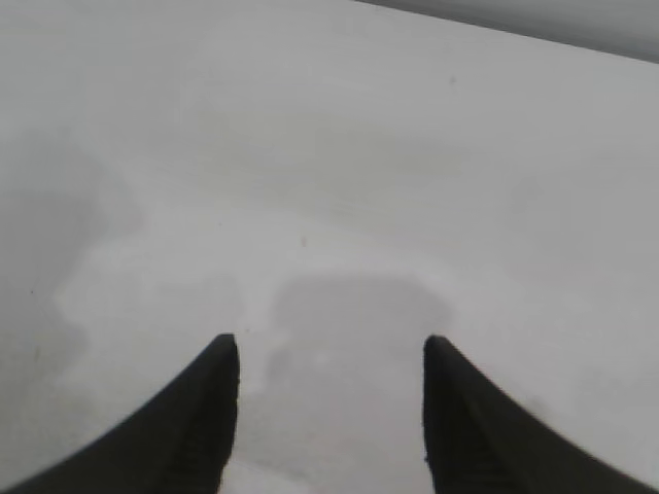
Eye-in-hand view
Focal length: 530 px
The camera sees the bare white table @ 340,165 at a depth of 27.0 cm.
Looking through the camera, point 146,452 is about 7.5 cm away.
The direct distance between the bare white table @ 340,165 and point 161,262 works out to 10.0 cm.
